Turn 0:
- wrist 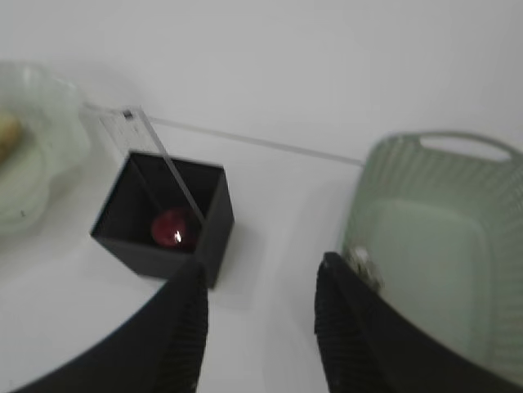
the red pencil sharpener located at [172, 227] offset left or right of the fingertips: 7 cm to the left.
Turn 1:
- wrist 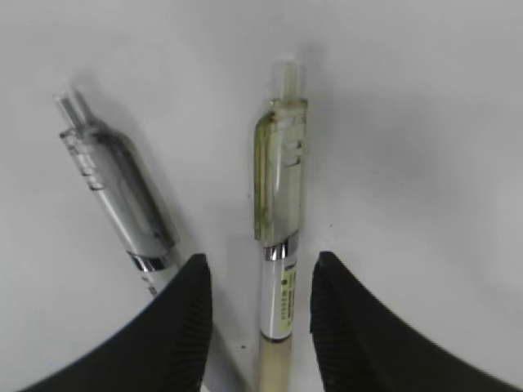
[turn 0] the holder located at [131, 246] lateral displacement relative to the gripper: 8 cm to the left.
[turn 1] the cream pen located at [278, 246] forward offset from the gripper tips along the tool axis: 1 cm.
